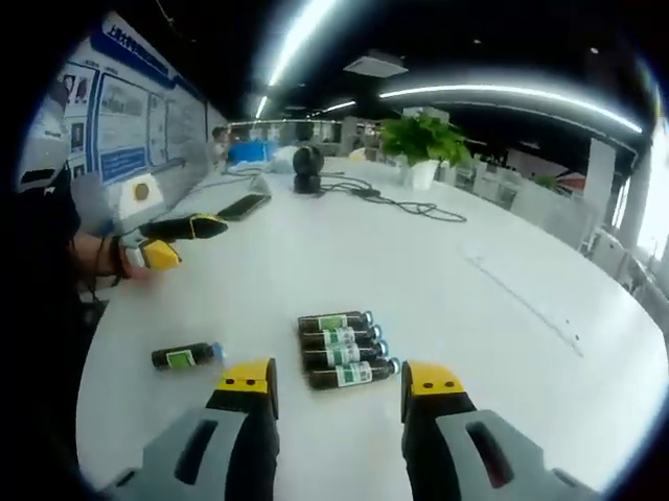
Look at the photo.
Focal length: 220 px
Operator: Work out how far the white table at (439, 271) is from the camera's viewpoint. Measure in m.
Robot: 0.301
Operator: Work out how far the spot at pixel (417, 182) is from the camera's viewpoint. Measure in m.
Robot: 0.799
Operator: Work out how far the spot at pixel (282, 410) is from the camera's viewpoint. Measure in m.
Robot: 0.127
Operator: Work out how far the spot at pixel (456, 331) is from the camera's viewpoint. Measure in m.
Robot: 0.203
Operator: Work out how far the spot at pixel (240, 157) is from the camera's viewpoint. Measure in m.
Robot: 1.142
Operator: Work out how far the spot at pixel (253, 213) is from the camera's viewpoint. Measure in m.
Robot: 0.463
